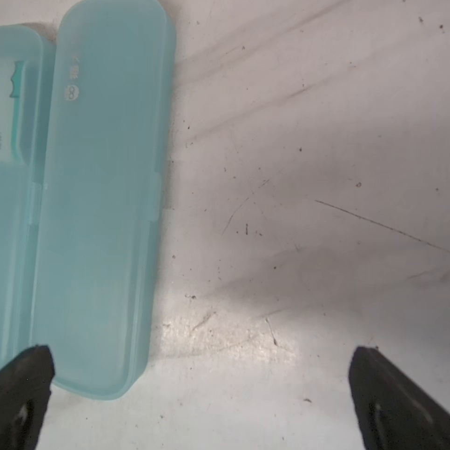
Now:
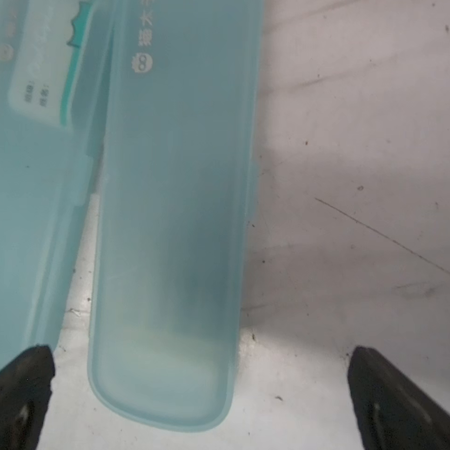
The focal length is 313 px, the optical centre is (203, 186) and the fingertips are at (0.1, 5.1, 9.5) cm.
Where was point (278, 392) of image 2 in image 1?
[305, 394]
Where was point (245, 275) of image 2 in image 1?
[257, 283]
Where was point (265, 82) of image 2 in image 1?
[253, 99]
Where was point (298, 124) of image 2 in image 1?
[290, 134]
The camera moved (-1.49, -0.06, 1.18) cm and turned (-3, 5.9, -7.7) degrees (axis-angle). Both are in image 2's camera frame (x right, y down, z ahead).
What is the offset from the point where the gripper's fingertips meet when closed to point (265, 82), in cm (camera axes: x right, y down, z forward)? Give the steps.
Match in image 1: (253, 99)
Lens distortion: small
Corrected for the turn = (253, 99) rotated by (3, -5.9, 7.7) degrees = (233, 88)
Shift in x = 233 − 265 = -32 px
Pixels from centre = 233 − 203 = 30 px
Depth = (focal length × move right − pixels from centre × move ahead) ÷ shift = (313 × (-1.49) − 30 × 1.18) ÷ (-32) = (-466.37 − 35.4) ÷ (-32) = -501.77 ÷ (-32) = 15.7 cm
Right of the camera ≈ 3.1 cm
Down from the camera ≈ -4.9 cm
Offset = (right, down, depth) − fingertips = (3.1, -4.9, 15.7) − (0.1, 5.1, 9.5) = (3.0, -10.0, 6.2) cm
Is that point where the fingertips would close? no
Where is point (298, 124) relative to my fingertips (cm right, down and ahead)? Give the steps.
Match in image 1: (290, 134)
Lens distortion: small
Corrected for the turn = (290, 134) rotated by (3, -5.9, 7.7) degrees = (264, 128)
Shift in x = 264 − 298 = -34 px
Pixels from centre = 264 − 203 = 61 px
Depth = (focal length × move right − pixels from centre × move ahead) ÷ shift = (313 × (-1.49) − 61 × 1.18) ÷ (-34) = (-466.37 − 71.98) ÷ (-34) = -538.35 ÷ (-34) = 15.8 cm
Right of the camera ≈ 4.8 cm
Down from the camera ≈ -2.9 cm
Offset = (right, down, depth) − fingertips = (4.8, -2.9, 15.8) − (0.1, 5.1, 9.5) = (4.7, -8.0, 6.3) cm
Is that point where the fingertips would close? no
